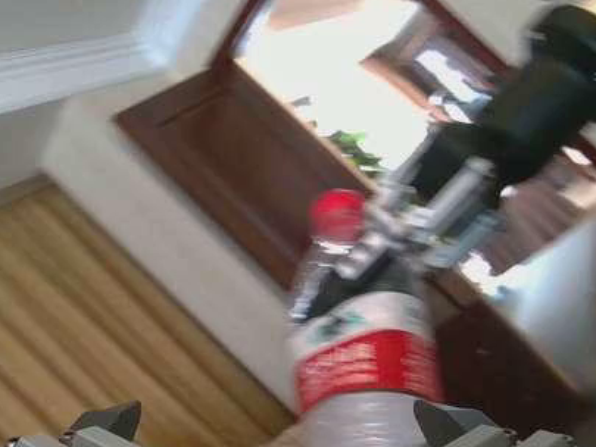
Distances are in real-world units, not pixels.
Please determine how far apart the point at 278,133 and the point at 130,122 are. ~0.58 m
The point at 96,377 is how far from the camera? ~2.28 m
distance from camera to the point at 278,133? ~2.32 m
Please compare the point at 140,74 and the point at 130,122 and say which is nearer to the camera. the point at 130,122
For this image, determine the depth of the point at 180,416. ~2.35 m
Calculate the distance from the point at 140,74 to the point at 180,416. ~1.44 m
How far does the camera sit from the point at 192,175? ~2.08 m
